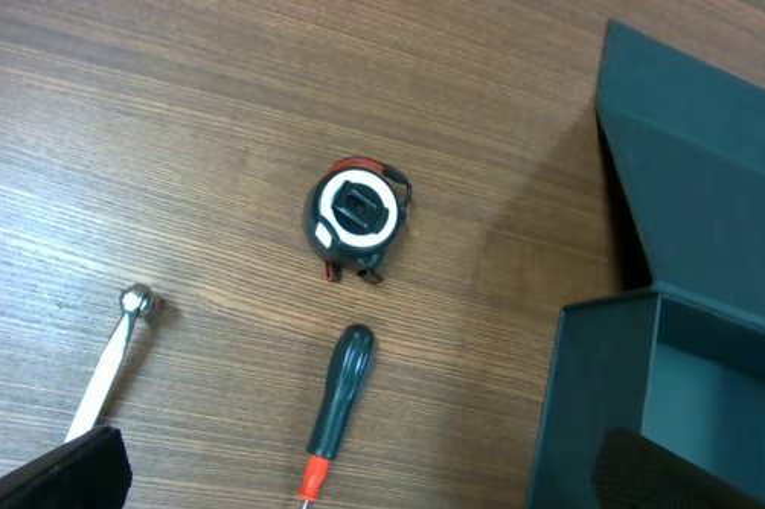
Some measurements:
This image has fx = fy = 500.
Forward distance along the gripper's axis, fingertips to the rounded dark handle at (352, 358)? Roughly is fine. 16 cm.
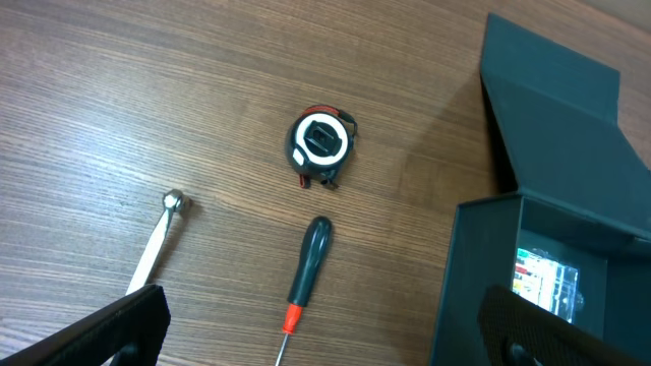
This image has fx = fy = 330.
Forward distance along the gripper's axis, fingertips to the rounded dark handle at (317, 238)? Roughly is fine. 16 cm.
